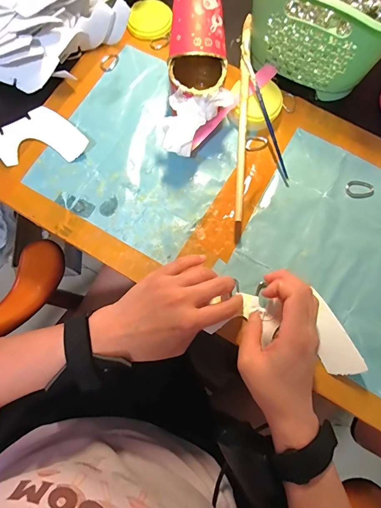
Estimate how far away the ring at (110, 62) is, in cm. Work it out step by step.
Opposite edges: (100, 63), (117, 63)
True size ≈ 2.4 cm
Size in pixels = 117 - 100 = 17 px
Focal length ≈ 320 px
Depth = focal length × true size / size in pixels = 320 × 2.4 / 17 = 45.2 cm
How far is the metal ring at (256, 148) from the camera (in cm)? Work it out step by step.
Opposite edges: (245, 144), (267, 144)
True size ≈ 2.9 cm
Size in pixels = 267 - 245 = 22 px
Depth = focal length × true size / size in pixels = 320 × 2.9 / 22 = 42.2 cm
